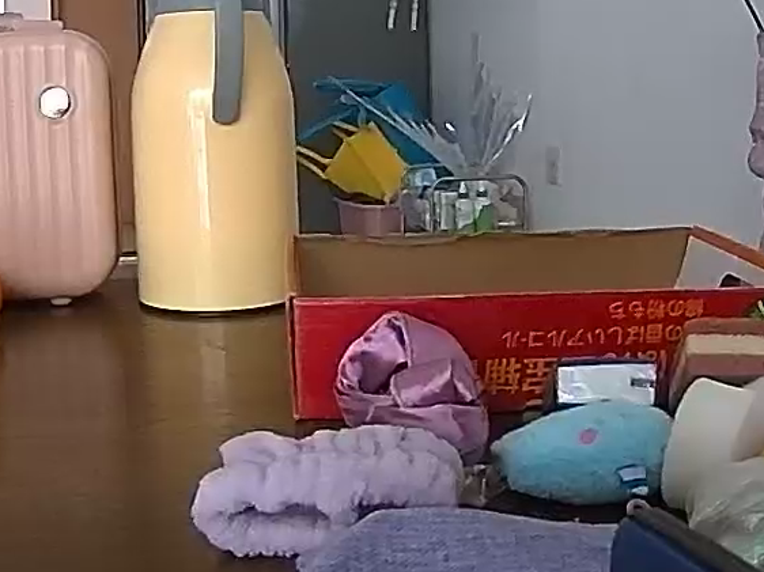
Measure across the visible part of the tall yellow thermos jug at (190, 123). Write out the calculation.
Actual size: about 13.2 cm
Edge pixels: (133, 126), (292, 120)
Size in pixels = sqrt((292 - 133)^2 + (126 - 120)^2) = 159 px
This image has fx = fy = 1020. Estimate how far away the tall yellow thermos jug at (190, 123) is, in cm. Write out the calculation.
Depth = focal length * actual size / size in pixels = 1020 * 13.2 / 159 = 84.7 cm
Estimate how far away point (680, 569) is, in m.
0.11
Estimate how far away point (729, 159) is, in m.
1.52
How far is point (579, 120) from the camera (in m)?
2.15
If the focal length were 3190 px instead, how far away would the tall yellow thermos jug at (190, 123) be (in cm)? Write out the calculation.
Depth = focal length * actual size / size in pixels = 3190 * 13.2 / 159 = 264.8 cm
